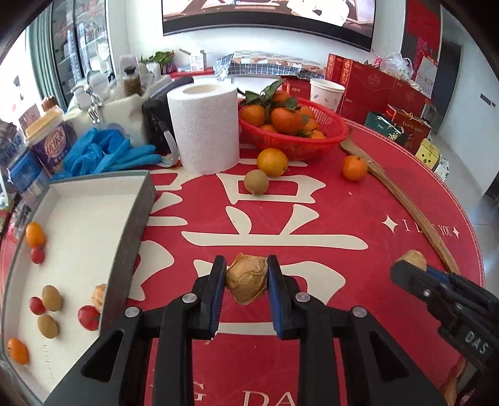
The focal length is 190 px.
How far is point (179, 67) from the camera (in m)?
1.337
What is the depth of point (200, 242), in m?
0.174
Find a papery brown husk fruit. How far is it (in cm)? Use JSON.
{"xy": [246, 279], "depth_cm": 10.2}
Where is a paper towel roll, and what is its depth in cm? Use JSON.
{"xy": [206, 128], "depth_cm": 18.5}
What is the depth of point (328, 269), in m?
0.157
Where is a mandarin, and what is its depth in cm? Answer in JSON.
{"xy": [354, 168], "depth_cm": 21.3}
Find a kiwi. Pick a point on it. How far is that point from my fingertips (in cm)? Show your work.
Where the fingertips would meet: pixel (244, 263), depth: about 13.1 cm
Kiwi: pixel (256, 182), depth: about 19.8 cm
Ahead = object depth - fingertip depth = 19.8 - 13.1 = 6.7 cm
Right of the fingertips: about 1.2 cm
Down from the fingertips: about -6.7 cm
Total distance = sqrt(ahead^2 + right^2 + down^2) = sqrt(6.7^2 + 1.2^2 + (-6.7)^2) = 9.6 cm
